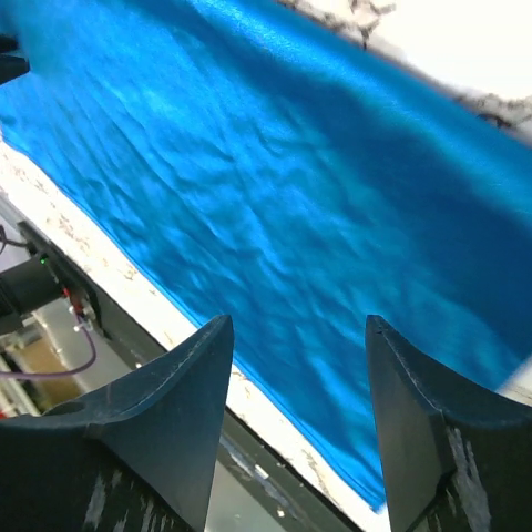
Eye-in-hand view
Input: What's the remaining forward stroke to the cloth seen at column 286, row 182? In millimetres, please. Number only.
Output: 64
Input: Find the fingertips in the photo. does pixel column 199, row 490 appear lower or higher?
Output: lower
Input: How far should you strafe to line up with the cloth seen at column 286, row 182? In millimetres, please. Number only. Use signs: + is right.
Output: -6
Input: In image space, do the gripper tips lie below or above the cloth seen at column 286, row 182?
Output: below
